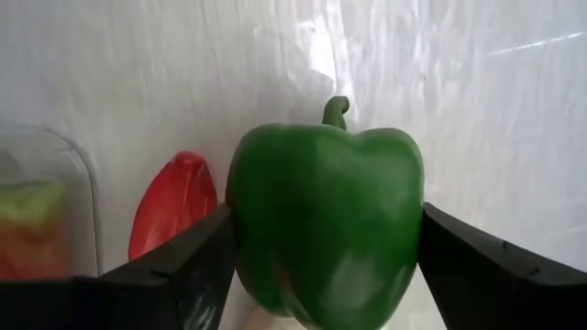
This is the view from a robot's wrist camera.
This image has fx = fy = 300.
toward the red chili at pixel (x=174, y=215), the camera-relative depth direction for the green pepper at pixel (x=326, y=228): farther
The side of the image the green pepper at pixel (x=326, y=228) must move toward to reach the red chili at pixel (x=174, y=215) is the left.
